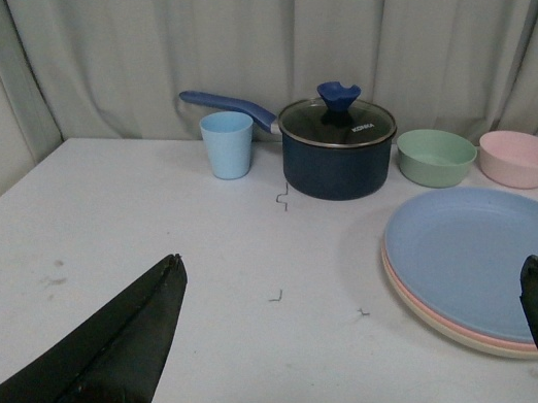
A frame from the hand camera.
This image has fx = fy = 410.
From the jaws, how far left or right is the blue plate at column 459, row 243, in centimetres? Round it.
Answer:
right by 17cm
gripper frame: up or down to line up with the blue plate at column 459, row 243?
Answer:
down
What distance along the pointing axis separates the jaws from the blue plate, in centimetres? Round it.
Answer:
about 30cm
